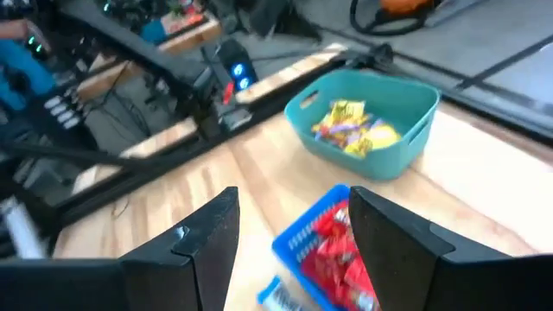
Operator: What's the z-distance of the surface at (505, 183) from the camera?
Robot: 33.1 cm.
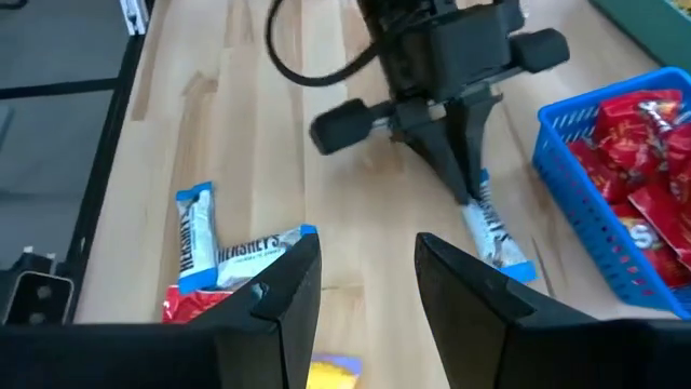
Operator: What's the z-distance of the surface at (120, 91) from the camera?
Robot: 37.4 cm.
